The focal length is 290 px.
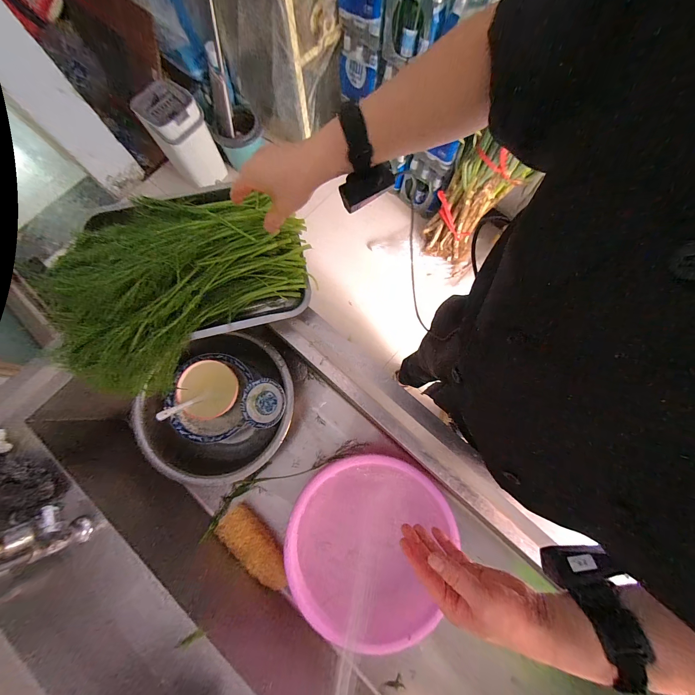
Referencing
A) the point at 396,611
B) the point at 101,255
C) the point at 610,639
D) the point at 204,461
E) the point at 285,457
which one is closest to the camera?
the point at 610,639

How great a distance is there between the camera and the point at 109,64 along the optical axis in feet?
4.347

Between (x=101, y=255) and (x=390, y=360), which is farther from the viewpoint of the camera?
(x=390, y=360)

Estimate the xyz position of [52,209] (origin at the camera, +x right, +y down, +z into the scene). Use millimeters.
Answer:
(-1353, -630, 1335)

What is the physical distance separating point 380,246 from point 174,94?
1010mm

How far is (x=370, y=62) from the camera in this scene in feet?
3.575

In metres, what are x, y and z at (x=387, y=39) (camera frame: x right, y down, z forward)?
(0.131, -1.001, 0.948)

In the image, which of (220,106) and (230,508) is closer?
(230,508)

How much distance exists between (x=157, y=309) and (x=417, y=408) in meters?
0.454

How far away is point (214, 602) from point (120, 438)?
0.371 m

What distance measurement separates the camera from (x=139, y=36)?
4.021ft

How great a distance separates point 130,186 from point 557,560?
191.3 cm

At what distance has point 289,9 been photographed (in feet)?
2.931

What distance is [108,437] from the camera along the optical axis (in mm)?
600

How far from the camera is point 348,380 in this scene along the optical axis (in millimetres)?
518

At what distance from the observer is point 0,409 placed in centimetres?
50.2

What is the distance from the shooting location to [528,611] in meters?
0.281

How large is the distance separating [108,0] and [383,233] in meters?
1.425

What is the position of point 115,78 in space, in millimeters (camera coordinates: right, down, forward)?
(-1080, -1249, 1356)

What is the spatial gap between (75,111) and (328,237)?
105.3 cm

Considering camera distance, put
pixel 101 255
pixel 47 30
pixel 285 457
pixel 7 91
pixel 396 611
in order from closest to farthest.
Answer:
pixel 101 255, pixel 396 611, pixel 285 457, pixel 7 91, pixel 47 30

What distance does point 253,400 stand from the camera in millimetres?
664

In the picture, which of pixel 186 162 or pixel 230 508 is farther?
pixel 186 162
